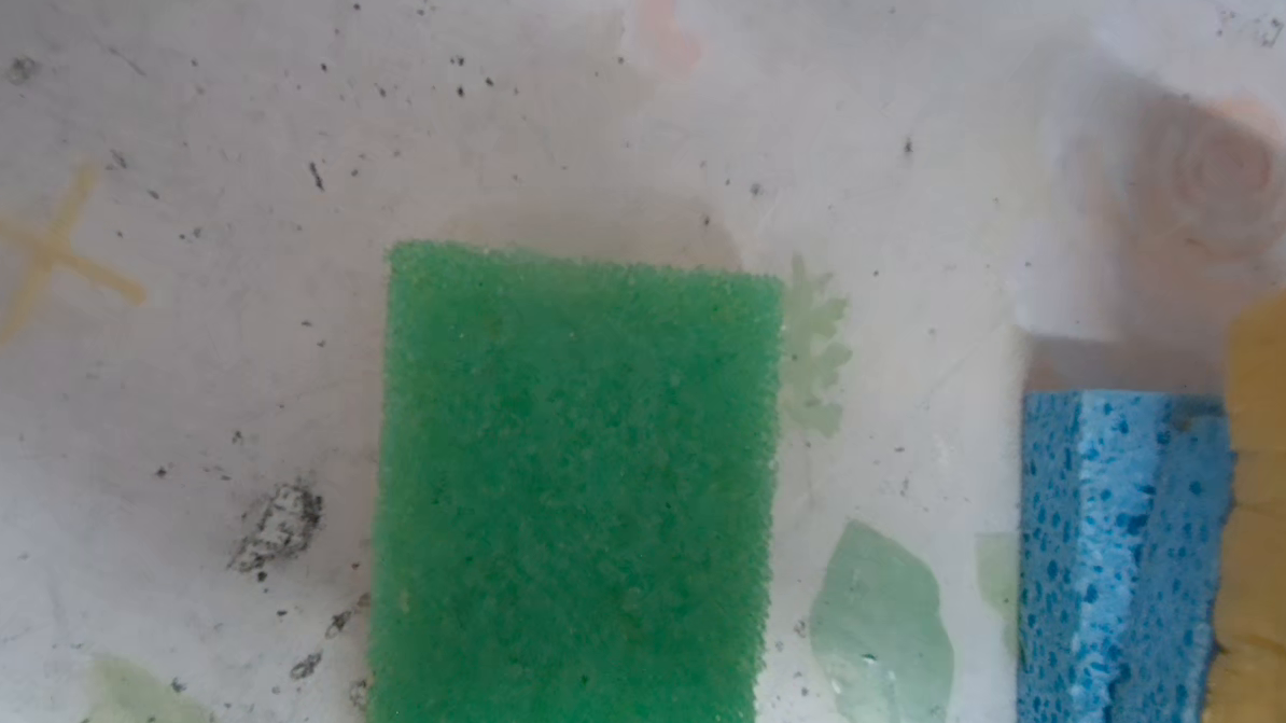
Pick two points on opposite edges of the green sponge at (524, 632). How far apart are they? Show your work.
Real size ≈ 6.3 cm
Opposite edges: (370, 623), (763, 646)
Size in the image = sqrt((763 - 370)^2 + (646 - 623)^2) = 394 px
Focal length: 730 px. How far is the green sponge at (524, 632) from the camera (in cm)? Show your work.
Distance = focal length * real size / size in the image = 730 * 6.3 / 394 = 11.7 cm
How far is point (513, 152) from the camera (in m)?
0.140
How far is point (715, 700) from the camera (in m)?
0.116
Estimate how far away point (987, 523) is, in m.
0.157
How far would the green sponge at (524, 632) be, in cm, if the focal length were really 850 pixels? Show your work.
Distance = focal length * real size / size in the image = 850 * 6.3 / 394 = 13.6 cm
